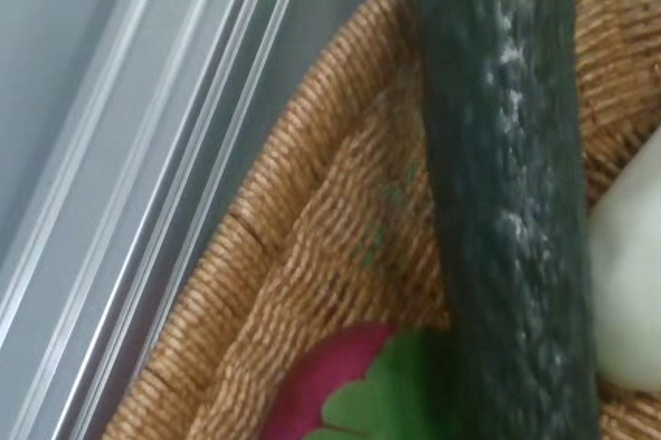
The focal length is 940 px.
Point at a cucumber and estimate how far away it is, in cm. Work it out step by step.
Location: (498, 58)
Endpoints: (452, 315), (590, 303)
Size in pixels = √((590 − 452)² + (315 − 303)²) = 139 px
Actual size ≈ 3.3 cm
Distance from the camera = focal length × actual size ÷ size in pixels = 940 × 3.3 ÷ 139 = 22.3 cm
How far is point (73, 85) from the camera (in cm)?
43.9
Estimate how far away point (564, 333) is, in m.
0.22
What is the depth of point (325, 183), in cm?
26.8
